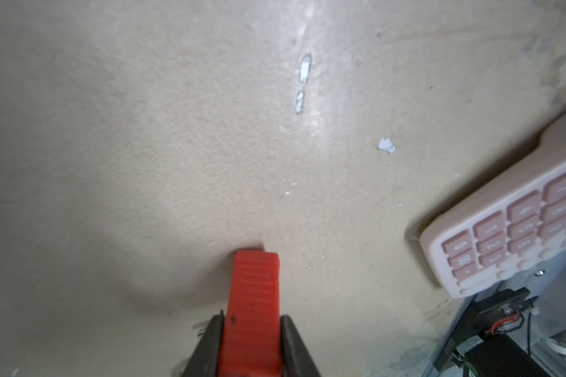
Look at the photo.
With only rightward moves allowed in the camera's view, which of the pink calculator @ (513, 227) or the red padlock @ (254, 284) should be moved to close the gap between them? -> The red padlock
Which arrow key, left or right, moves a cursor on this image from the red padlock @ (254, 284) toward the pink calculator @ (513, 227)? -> Right
